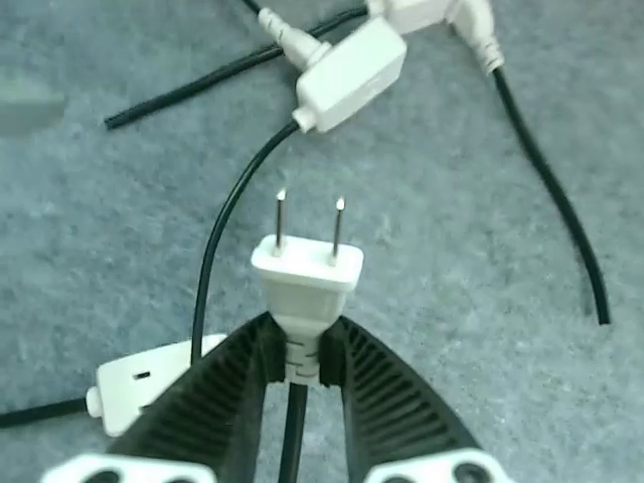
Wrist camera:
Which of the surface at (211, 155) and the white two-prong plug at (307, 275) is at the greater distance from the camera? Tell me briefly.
The surface at (211, 155), by depth.
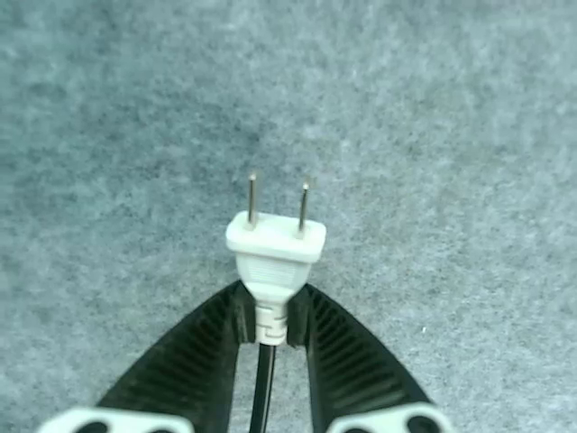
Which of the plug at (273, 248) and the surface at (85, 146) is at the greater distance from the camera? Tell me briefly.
The surface at (85, 146), by depth.
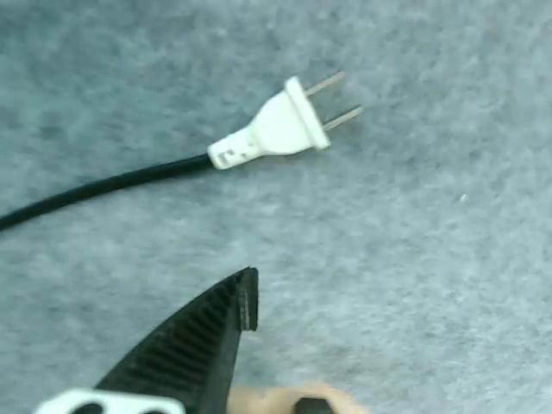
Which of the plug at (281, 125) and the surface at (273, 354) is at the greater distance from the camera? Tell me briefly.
The surface at (273, 354), by depth.
